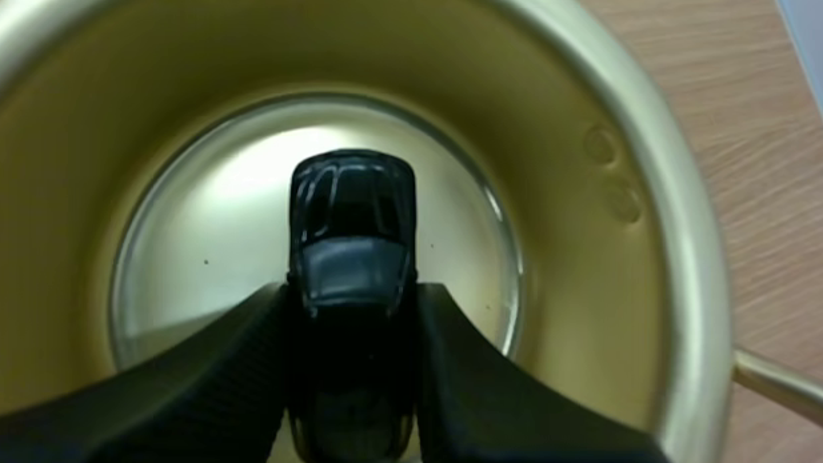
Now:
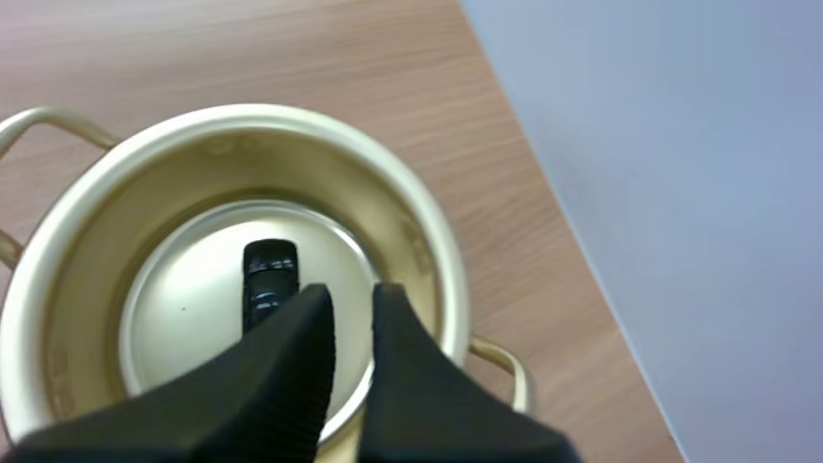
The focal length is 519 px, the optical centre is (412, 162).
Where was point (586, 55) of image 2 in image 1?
out of view
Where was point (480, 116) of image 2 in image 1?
[725, 2]
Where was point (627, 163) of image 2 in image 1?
out of view
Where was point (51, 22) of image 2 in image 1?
out of view
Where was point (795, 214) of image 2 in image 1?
out of view
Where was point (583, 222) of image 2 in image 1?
out of view
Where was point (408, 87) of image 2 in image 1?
out of view
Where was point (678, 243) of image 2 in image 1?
out of view
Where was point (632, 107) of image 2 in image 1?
out of view
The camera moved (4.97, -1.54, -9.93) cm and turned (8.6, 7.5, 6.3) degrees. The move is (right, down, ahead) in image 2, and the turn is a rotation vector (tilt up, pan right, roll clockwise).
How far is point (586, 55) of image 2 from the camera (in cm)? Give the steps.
In image 1: out of view, so can't triangulate
Estimated depth ≈ 26.9 cm
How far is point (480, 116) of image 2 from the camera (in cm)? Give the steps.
In image 1: (725, 2)
Lens distortion: small
Without the rotation = (725, 2) rotated by (-8.6, -7.5, -6.3) degrees = (616, 65)
Parallax in x = 616 - 480 = 136 px
Pixels from centre = 616 - 412 = 204 px
Depth = (focal length * move right - pixels from centre * move ahead) / parallax = (519 * 4.97 - 204 * (-9.93)) / 136 = (2579.43 - (-2025.72)) / 136 = 4605.15 / 136 = 33.9 cm
